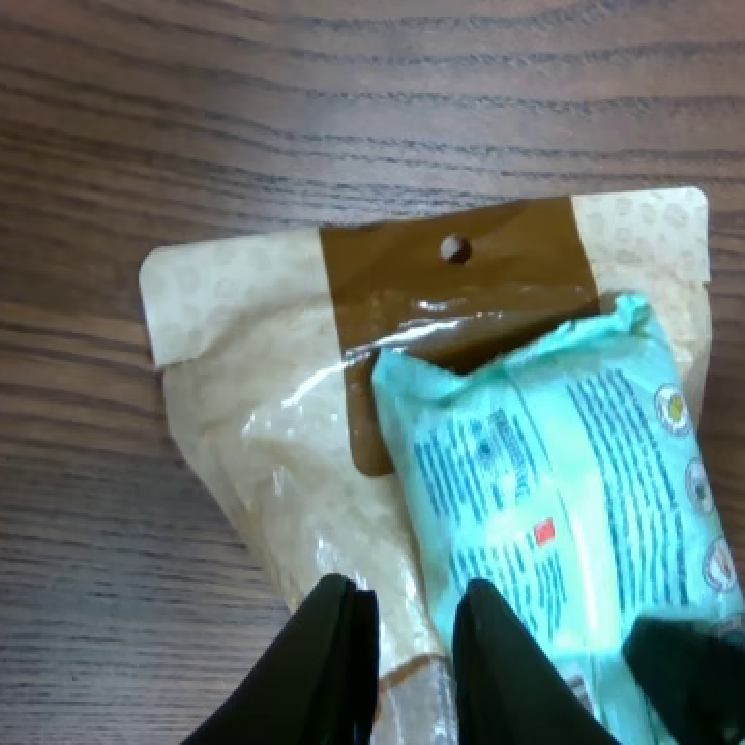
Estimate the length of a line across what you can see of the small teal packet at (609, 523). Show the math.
Real size: about 7.2 cm
Endpoints: (425, 572), (711, 497)
Size in the image = sqrt((711 - 425)^2 + (572 - 497)^2) = 296 px
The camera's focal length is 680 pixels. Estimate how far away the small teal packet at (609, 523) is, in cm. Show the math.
Distance from the camera = focal length * real size / size in the image = 680 * 7.2 / 296 = 16.5 cm
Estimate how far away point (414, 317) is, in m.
0.170
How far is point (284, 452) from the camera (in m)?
0.167
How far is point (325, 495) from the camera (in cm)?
16.8
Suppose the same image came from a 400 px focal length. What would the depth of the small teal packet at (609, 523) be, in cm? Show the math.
Distance from the camera = focal length * real size / size in the image = 400 * 7.2 / 296 = 9.7 cm
